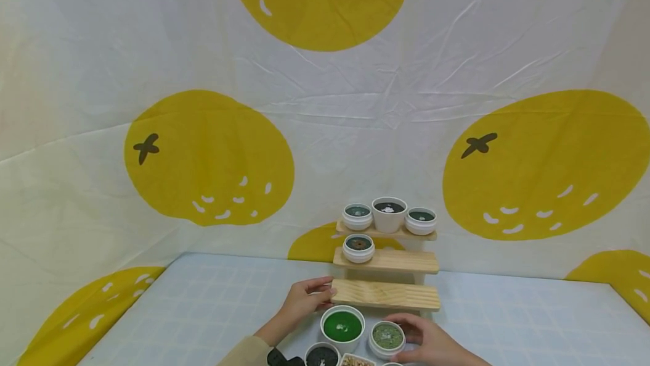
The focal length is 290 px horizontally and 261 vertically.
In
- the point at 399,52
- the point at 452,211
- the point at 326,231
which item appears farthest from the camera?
the point at 326,231

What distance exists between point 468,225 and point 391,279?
211 mm

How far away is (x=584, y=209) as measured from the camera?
1.732 ft

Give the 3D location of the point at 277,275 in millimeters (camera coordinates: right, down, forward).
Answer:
(-110, 237, 651)

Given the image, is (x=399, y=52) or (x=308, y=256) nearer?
(x=399, y=52)

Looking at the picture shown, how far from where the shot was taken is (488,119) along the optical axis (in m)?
0.470

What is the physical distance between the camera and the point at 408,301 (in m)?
0.510

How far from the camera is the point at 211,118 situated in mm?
525

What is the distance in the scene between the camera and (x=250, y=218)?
0.647 m

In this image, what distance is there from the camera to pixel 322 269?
68.7 centimetres

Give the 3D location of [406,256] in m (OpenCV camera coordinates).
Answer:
(0.164, 0.165, 0.562)

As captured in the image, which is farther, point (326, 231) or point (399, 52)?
point (326, 231)

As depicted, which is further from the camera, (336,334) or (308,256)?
(308,256)

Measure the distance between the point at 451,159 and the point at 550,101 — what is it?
0.561 feet

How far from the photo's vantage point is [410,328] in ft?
1.612

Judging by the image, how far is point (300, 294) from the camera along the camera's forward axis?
0.501 metres

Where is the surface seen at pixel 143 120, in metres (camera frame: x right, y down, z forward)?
(-0.317, -0.120, 0.516)

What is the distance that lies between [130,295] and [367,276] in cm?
49.6

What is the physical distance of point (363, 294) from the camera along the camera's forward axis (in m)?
0.522

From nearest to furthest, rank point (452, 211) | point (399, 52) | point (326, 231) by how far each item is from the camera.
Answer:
point (399, 52) → point (452, 211) → point (326, 231)

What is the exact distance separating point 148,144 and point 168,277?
1.099 feet

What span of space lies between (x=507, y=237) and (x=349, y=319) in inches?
14.83

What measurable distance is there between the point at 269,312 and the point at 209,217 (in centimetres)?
26.7
